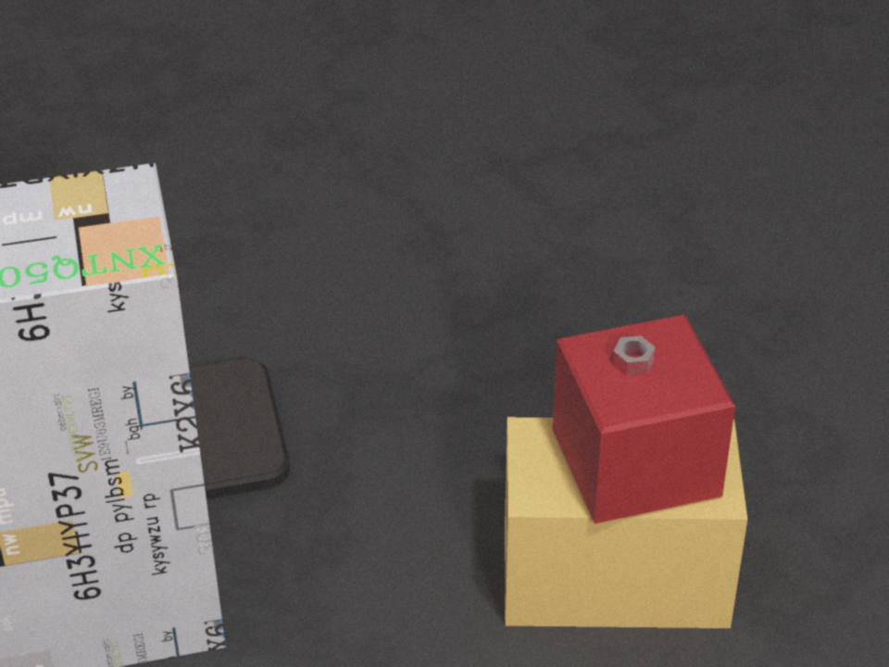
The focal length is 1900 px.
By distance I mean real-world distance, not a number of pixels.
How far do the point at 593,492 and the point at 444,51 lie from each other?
1.311ft

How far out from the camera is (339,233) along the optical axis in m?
0.90

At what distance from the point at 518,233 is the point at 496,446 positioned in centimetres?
14.0

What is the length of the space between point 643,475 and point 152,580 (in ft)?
0.59

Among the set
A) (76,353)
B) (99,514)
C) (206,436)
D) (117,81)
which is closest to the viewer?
(76,353)

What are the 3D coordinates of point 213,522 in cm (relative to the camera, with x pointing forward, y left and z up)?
(76.9, 9.4, -7.7)

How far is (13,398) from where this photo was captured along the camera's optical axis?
61.4 cm

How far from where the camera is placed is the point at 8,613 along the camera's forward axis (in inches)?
26.87

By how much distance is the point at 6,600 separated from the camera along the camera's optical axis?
677 mm

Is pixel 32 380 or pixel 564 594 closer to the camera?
pixel 32 380

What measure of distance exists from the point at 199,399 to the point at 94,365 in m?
0.20

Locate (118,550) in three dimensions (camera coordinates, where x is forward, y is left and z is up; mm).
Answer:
(673, 115, -77)

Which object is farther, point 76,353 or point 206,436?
point 206,436

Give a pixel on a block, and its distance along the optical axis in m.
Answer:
[617, 555], 0.701 m

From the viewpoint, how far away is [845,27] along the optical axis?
102.9 centimetres

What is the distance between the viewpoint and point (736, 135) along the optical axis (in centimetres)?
95.9

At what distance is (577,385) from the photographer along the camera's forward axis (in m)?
0.67

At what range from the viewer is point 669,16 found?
3.406 feet
